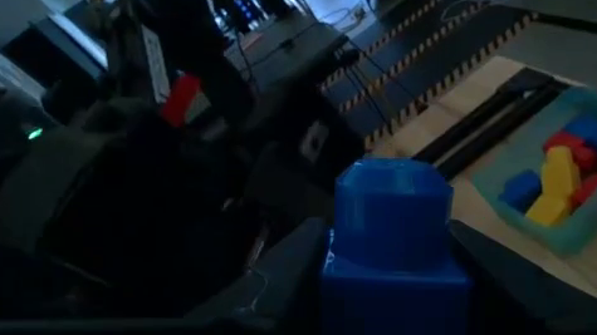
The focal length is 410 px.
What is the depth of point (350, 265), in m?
0.085
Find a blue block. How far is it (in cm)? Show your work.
Position in the image: (396, 282)
Opposite edges: (322, 273), (463, 273)
Span in the image = 463 − 322 = 141 px
True span ≈ 2.8 cm
Distance from the camera = focal length × true span ÷ span in the image = 410 × 2.8 ÷ 141 = 8.1 cm
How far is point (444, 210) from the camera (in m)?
0.088
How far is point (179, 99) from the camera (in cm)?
34.2
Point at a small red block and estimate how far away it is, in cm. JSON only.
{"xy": [563, 138], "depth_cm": 49.2}
